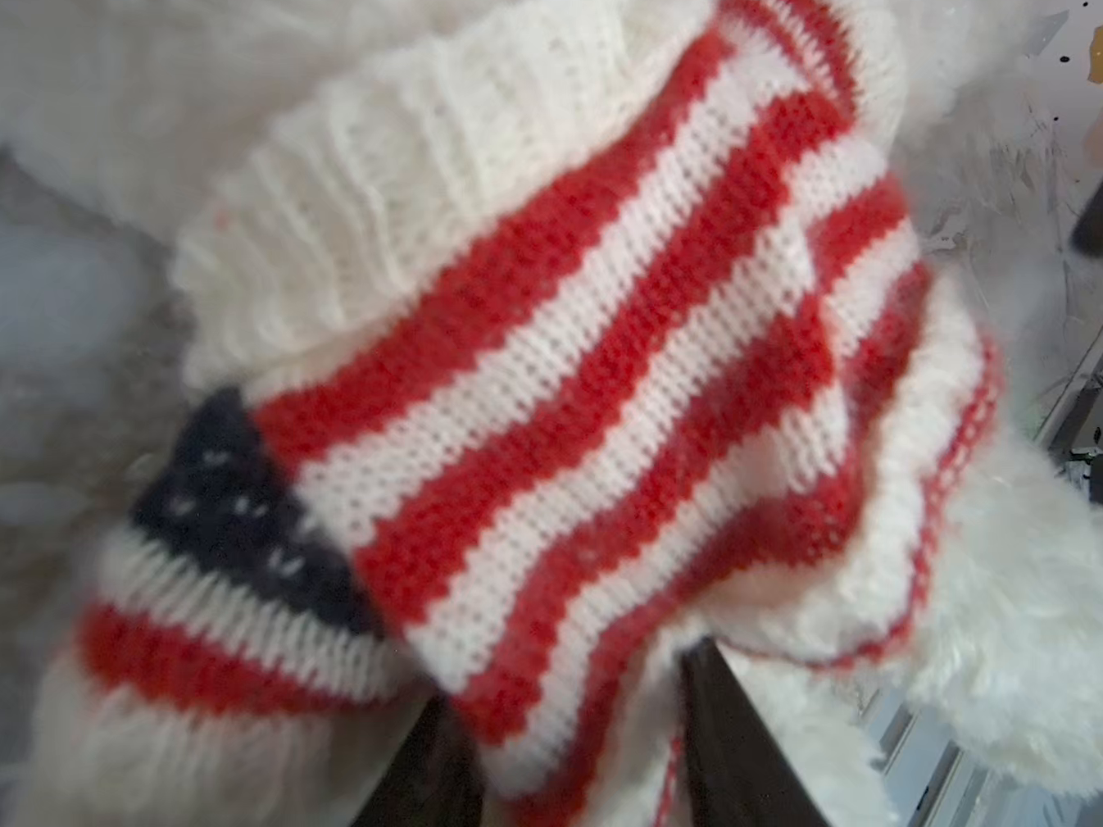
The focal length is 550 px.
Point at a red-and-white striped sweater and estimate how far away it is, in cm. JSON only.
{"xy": [635, 439], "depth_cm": 6.5}
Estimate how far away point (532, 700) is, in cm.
6.5
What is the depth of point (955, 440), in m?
0.07
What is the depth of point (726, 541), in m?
0.07
